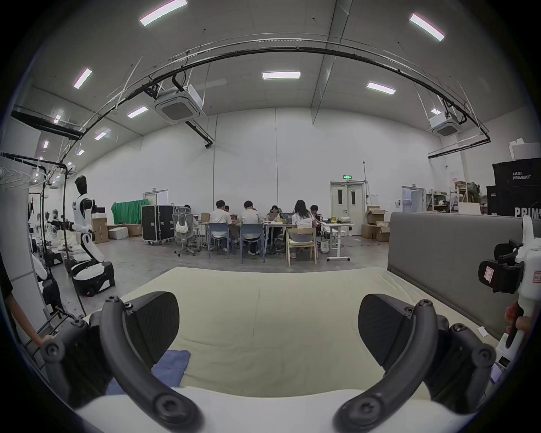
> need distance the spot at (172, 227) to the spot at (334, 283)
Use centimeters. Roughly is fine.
577
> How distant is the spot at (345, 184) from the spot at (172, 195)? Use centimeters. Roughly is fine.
772
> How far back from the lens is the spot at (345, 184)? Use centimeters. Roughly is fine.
612
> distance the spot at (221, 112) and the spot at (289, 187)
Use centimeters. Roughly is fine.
469
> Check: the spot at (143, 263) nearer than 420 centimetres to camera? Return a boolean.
True
